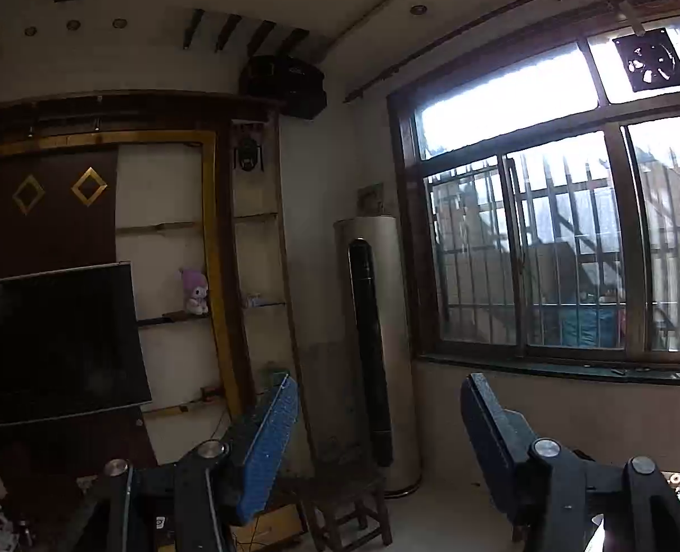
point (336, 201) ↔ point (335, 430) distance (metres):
1.42
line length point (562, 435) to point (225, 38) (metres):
3.00
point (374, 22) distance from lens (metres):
1.67
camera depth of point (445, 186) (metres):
1.98
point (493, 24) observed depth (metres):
1.41
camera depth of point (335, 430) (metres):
1.91
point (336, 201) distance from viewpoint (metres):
2.21
